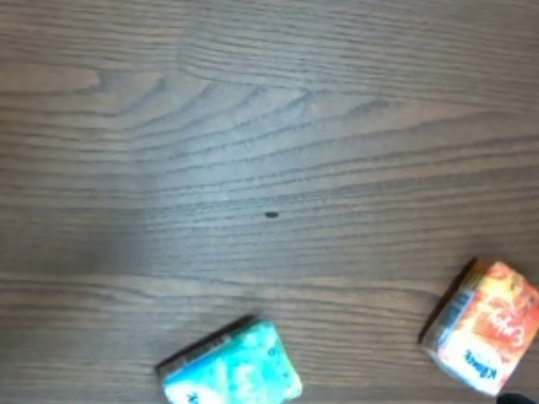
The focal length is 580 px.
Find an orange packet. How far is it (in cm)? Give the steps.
Location: (479, 335)
Edge pixels: (452, 376), (521, 277)
Span in the image = sqrt((521 - 452)**2 + (376 - 277)**2) = 121 px
Physical span ~ 7.8 cm
Depth = focal length * physical span / span in the image = 580 * 7.8 / 121 = 37.4 cm
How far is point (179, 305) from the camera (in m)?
0.363
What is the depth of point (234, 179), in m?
0.364
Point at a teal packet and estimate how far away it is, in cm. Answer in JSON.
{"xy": [231, 380], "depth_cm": 34.1}
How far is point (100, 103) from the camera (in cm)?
34.7
